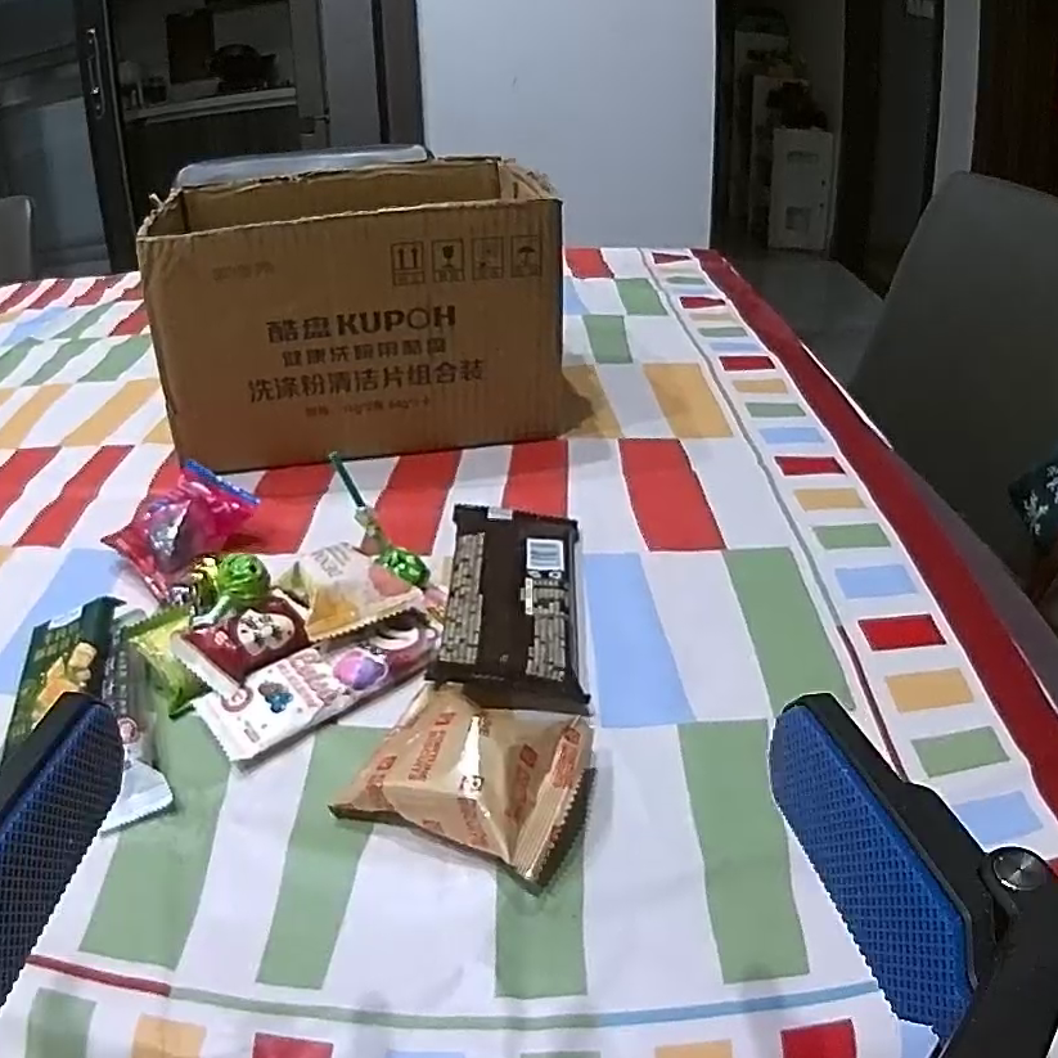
the cardboard box @ 359,311 span across (inches) = 9
greater camera distance (the cardboard box @ 359,311, the colourful checked cloth) = cardboard box
